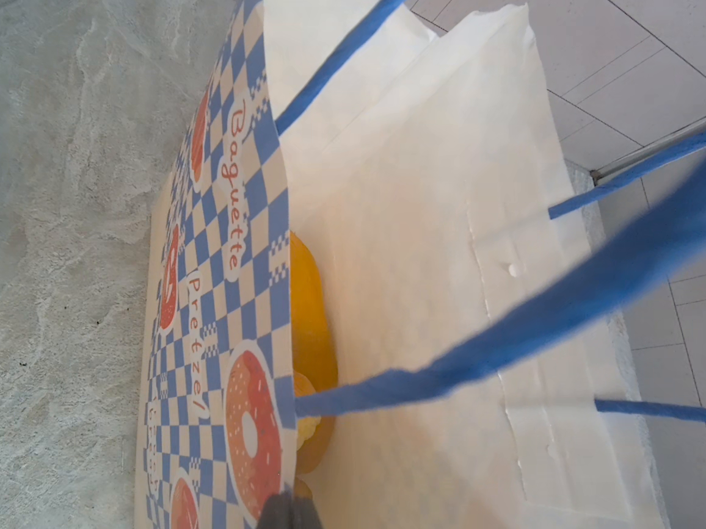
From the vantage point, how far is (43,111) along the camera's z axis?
0.319 m

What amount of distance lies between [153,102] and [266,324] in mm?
364

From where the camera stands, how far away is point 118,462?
0.286 m

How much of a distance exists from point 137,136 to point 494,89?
1.013ft

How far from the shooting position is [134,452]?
0.964 feet

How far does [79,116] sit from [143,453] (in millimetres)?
279

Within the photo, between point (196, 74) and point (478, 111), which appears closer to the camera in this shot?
point (478, 111)

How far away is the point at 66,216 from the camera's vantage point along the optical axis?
30.8 cm

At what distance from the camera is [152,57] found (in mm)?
395

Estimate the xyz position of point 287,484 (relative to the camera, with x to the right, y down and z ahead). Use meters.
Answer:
(-0.016, 0.049, 0.095)

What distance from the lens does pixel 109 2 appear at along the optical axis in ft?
1.259

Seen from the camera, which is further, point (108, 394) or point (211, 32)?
point (211, 32)

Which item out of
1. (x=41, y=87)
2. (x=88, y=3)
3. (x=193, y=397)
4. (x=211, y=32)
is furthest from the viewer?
(x=211, y=32)

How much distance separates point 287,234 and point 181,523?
5.74 inches

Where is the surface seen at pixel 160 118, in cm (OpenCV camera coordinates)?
(-19.3, -13.6, 38.2)

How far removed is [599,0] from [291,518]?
2.325 feet

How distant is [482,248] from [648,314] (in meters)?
0.790

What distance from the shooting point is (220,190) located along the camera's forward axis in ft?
0.496

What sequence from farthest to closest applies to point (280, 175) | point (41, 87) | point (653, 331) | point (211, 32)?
point (653, 331), point (211, 32), point (41, 87), point (280, 175)

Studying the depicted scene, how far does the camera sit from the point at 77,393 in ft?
0.925

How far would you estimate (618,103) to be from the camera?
0.751 m

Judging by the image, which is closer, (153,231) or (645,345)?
(153,231)

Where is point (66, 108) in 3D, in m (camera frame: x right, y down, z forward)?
(-0.257, -0.132, 0.332)
